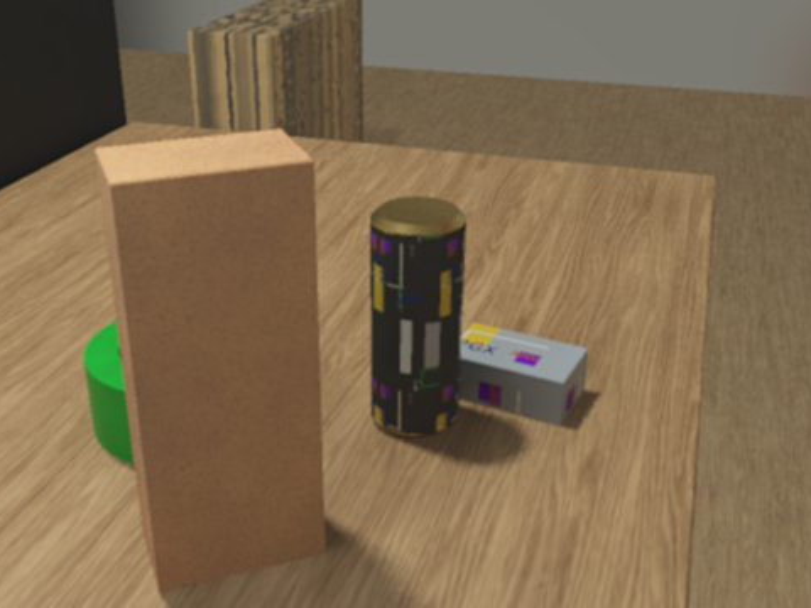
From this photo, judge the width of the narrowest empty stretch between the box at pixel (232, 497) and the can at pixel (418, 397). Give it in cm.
7.8
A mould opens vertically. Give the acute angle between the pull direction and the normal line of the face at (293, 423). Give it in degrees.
90
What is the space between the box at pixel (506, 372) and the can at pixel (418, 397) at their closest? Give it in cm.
0.5
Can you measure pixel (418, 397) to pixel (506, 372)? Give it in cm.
6.3
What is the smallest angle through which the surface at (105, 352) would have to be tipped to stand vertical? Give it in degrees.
90
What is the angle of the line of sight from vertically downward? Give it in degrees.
64
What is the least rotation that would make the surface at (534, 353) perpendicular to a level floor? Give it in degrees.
90
